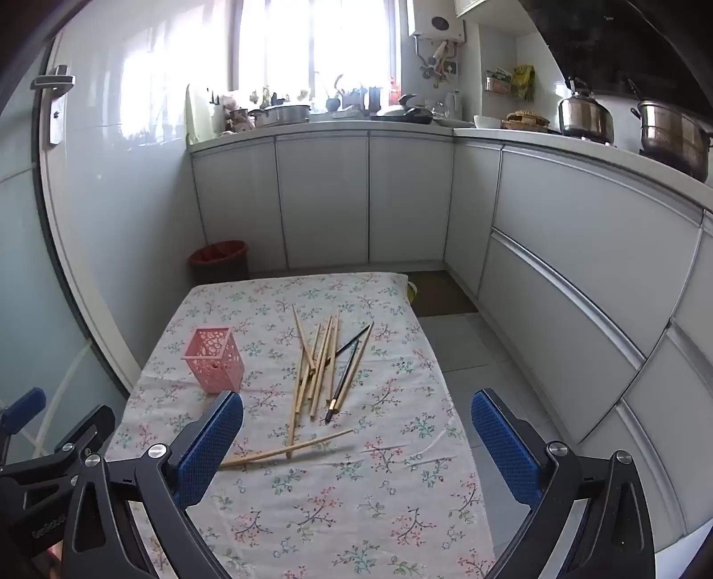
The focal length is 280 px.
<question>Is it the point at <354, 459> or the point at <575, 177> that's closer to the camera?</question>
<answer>the point at <354, 459></answer>
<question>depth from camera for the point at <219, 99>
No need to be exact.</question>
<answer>1071 millimetres</answer>
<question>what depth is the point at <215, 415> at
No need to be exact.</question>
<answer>84 millimetres</answer>
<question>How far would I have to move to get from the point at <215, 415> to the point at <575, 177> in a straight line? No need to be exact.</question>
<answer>791 millimetres</answer>
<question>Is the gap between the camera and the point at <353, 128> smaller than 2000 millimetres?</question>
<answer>yes</answer>
